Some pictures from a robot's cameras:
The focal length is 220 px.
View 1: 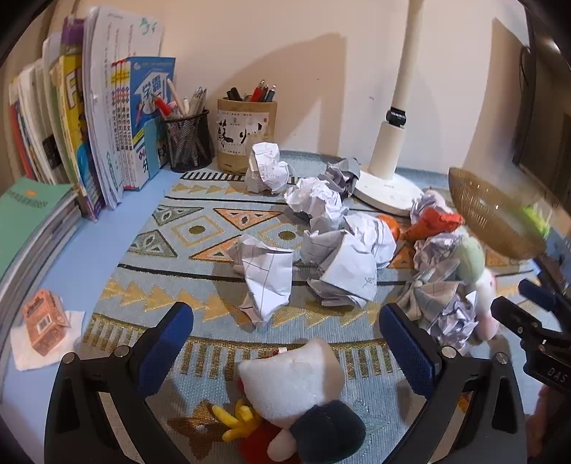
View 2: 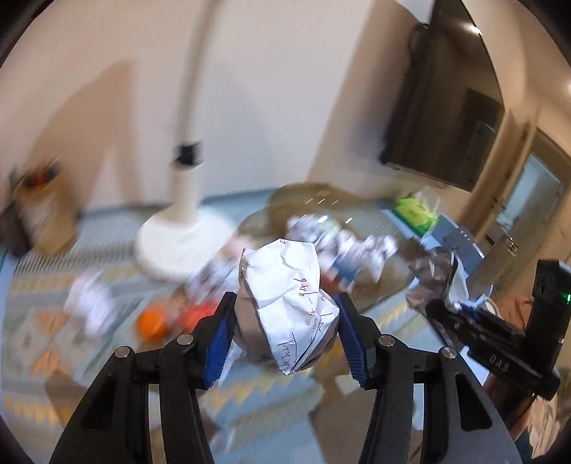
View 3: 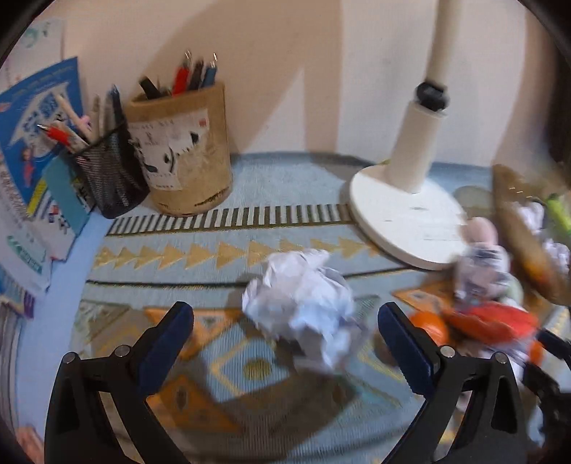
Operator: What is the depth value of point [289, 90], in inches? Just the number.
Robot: 8.4
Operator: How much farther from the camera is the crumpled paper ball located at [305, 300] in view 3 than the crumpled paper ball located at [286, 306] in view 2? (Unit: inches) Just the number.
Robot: 0.9
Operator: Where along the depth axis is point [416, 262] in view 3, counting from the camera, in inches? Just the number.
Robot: 6.8
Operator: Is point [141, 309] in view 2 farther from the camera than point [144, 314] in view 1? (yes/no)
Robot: yes
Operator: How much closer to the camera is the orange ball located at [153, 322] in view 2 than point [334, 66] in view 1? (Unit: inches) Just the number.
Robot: 4.9
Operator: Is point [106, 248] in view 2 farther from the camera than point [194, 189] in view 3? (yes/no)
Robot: yes
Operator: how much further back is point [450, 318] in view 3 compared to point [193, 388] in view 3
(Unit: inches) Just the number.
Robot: 1.0
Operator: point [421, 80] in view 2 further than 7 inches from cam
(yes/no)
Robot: yes
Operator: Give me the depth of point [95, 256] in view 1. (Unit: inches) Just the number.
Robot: 7.1
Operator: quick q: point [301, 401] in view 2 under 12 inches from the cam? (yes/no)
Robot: yes
